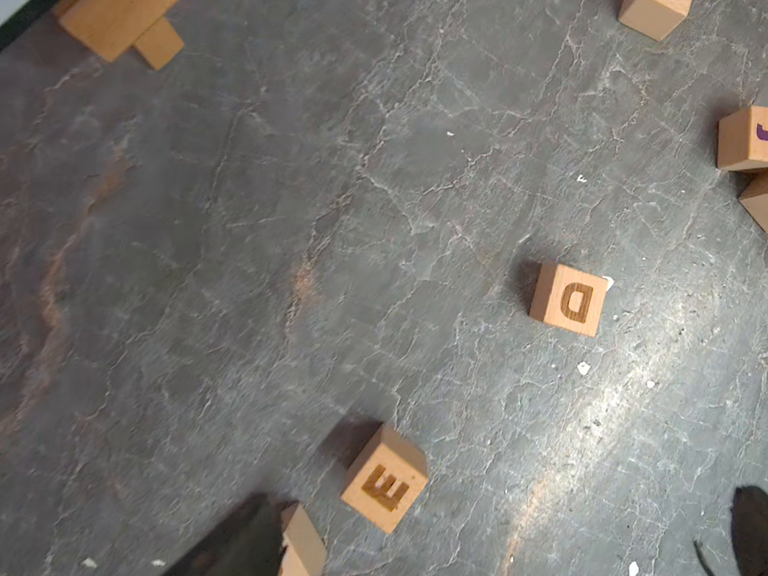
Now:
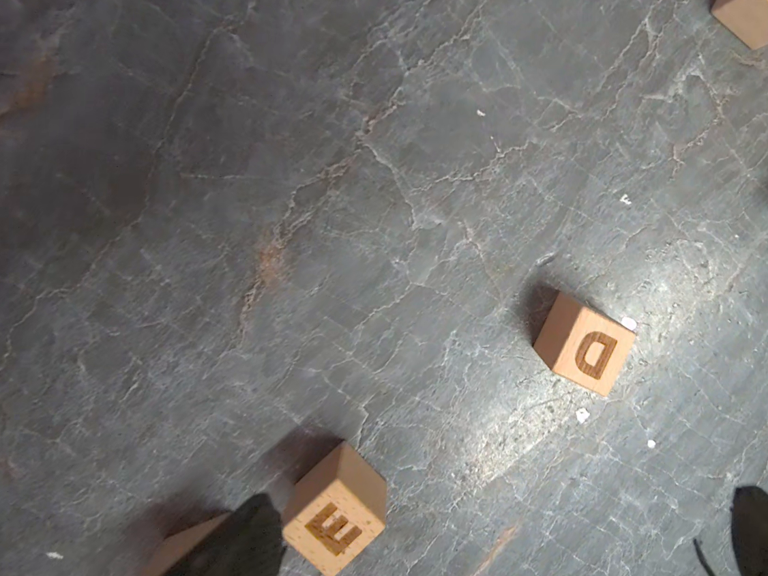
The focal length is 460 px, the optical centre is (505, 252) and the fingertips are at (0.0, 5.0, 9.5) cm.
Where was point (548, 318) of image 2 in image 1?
[536, 288]
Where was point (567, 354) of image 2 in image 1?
[553, 306]
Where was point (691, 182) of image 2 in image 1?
[633, 154]
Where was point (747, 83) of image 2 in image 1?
[661, 68]
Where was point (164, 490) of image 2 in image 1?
[241, 490]
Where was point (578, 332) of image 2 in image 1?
[558, 286]
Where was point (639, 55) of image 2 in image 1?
[567, 64]
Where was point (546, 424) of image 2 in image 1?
[554, 381]
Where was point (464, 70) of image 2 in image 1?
[431, 104]
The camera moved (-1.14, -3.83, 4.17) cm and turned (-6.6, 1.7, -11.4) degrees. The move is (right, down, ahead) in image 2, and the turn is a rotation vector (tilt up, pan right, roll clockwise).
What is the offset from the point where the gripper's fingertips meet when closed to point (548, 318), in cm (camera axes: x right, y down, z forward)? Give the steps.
In image 1: (536, 288)
Lens distortion: small
Without the rotation = (536, 288) rotated by (6.6, -1.7, 11.4) degrees = (520, 239)
Parallax in y = 239 - 318 = -79 px
Pixels from centre = 239 - 252 = -13 px
Depth = (focal length * move down - pixels from centre * move ahead) / parallax = (460 * (-3.83) - (-13) * 4.17) / (-79) = (-1761.8 - (-54.21)) / (-79) = -1707.59 / (-79) = 21.6 cm
Right of the camera ~ 2.0 cm
Down from the camera ~ 2.9 cm
From the fingertips = (right, down, depth) - fingertips = (2.0, 2.9, 21.6) - (0.0, 5.0, 9.5) = (2.0, -2.1, 12.1) cm
Between the fingers? no
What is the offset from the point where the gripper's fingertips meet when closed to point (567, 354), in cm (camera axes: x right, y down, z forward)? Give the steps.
In image 1: (553, 306)
Lens distortion: small
Without the rotation = (553, 306) rotated by (6.6, -1.7, 11.4) degrees = (533, 260)
Parallax in y = 260 - 354 = -94 px
Pixels from centre = 260 - 252 = 8 px
Depth = (focal length * move down - pixels from centre * move ahead) / parallax = (460 * (-3.83) - 8 * 4.17) / (-94) = (-1761.8 - 33.36) / (-94) = -1795.16 / (-94) = 19.1 cm
Right of the camera ~ 2.6 cm
Down from the camera ~ 3.9 cm
From the fingertips = (right, down, depth) - fingertips = (2.6, 3.9, 19.1) - (0.0, 5.0, 9.5) = (2.6, -1.1, 9.6) cm
Between the fingers? no
